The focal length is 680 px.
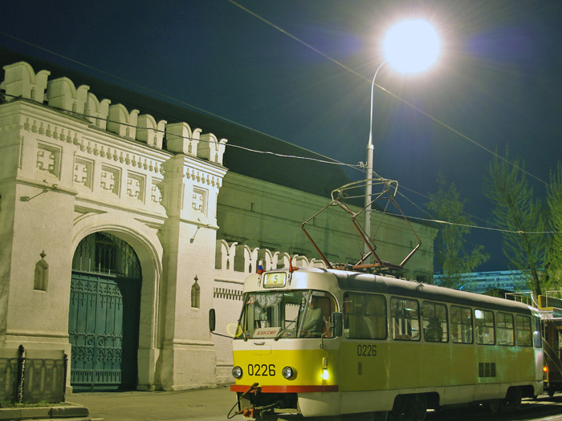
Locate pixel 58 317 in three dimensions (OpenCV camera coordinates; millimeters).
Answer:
(-6384, 3062, 19246)

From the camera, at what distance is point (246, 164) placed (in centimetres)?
3732

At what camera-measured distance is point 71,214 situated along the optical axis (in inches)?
786

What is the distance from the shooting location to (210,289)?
24299mm

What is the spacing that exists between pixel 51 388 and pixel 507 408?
12284mm

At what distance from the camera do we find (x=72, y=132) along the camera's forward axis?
20208 millimetres

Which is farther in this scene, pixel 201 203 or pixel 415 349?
pixel 201 203

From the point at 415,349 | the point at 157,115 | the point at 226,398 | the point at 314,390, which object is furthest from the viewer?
the point at 157,115

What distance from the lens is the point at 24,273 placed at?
18.6 meters

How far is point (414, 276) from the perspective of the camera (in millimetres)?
42827

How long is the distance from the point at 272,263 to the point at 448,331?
12.6 meters

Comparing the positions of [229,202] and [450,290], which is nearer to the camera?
[450,290]

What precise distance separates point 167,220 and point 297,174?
19159mm

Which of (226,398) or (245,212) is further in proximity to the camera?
(245,212)

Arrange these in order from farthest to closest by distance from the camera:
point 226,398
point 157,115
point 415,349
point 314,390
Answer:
point 157,115 → point 226,398 → point 415,349 → point 314,390

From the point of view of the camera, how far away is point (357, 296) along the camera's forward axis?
12.9m

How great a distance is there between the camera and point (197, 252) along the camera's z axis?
23.9 m

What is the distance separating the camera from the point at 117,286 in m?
22.4

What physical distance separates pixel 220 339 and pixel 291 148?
70.2 ft

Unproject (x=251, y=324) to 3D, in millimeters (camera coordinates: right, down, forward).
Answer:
(-564, 2196, 12924)

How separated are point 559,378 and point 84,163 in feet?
54.9

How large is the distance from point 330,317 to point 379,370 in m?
1.69

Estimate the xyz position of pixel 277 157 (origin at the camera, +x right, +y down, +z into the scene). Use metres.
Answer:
(-0.22, -3.15, 40.37)
